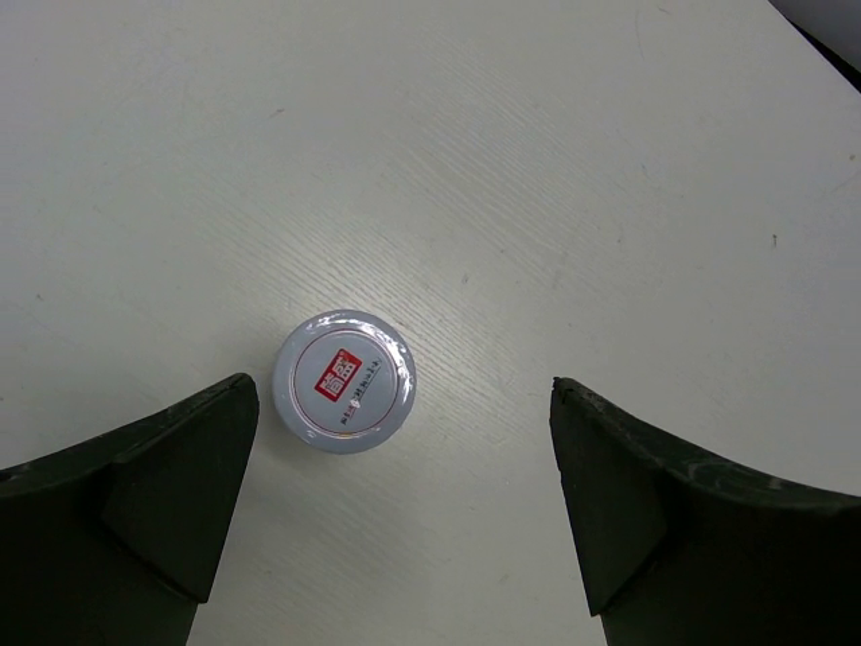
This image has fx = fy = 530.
Query: How far must I push the gripper forward so the fingertips line up with the small white-lidded jar at (x=345, y=369)? (in cm) Reply in plain English.
Result: Measured along the approach axis, the fingertips are short of the small white-lidded jar at (x=345, y=369) by 4.5 centimeters.
Query: Quick one: is the small white-lidded jar at (x=345, y=369) leftward of the tool tip? Write 1 for yes and 0 for no.
Result: 1
